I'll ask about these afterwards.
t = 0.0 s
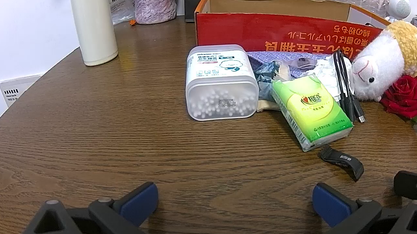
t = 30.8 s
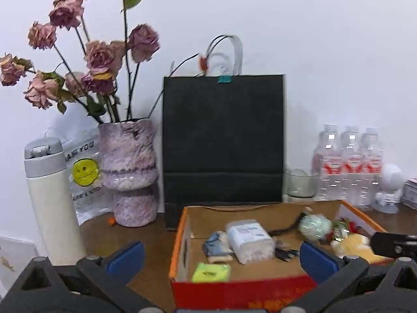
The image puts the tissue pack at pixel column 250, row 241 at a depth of 0.39 m.
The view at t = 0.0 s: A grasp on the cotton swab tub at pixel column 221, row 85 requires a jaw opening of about 0.06 m.
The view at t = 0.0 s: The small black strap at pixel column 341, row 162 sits 0.17 m from the camera.
